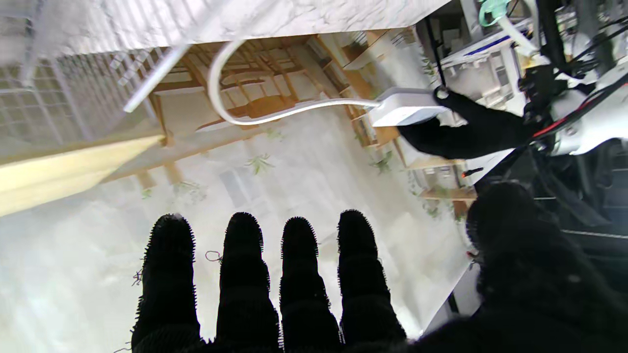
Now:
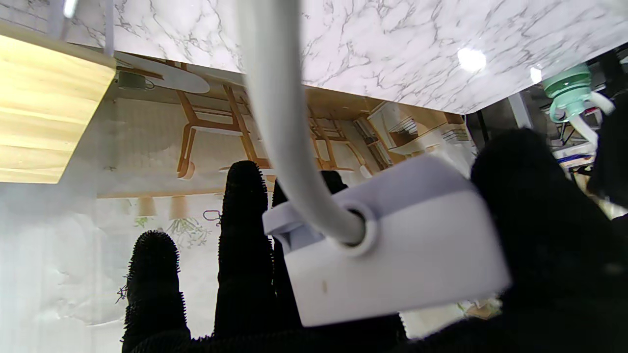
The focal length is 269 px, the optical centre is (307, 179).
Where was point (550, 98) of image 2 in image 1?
[480, 2]
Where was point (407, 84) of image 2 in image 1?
[351, 16]
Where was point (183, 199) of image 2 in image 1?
[174, 165]
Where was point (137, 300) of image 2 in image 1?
on the gripper
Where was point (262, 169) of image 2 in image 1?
hidden
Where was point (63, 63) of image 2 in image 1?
[136, 142]
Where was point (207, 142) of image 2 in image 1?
[175, 106]
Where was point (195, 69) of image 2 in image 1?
hidden
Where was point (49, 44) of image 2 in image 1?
[129, 137]
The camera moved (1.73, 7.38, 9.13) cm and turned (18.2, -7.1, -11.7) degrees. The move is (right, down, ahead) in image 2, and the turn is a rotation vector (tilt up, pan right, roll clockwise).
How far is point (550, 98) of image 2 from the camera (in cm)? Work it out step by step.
Match in image 1: (480, 2)
Lens distortion: small
Corrected for the turn = (480, 2) rotated by (-18.2, 7.1, 11.7) degrees = (529, 134)
Shift in y = 134 - 98 = 36 px
Pixels from centre = 134 - 179 = -45 px
Depth = (focal length * move down - pixels from centre * move ahead) / shift = (269 * 7.38 - (-45) * 9.13) / 36 = (1985.22 - (-410.85)) / 36 = 2396.07 / 36 = 66.6 cm
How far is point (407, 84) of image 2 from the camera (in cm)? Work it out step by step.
Match in image 1: (351, 16)
Lens distortion: small
Corrected for the turn = (351, 16) rotated by (-18.2, 7.1, 11.7) degrees = (400, 127)
Shift in y = 127 - 84 = 43 px
Pixels from centre = 127 - 179 = -52 px
Depth = (focal length * move down - pixels from centre * move ahead) / shift = (269 * 7.38 - (-52) * 9.13) / 43 = (1985.22 - (-474.76)) / 43 = 2459.98 / 43 = 57.2 cm
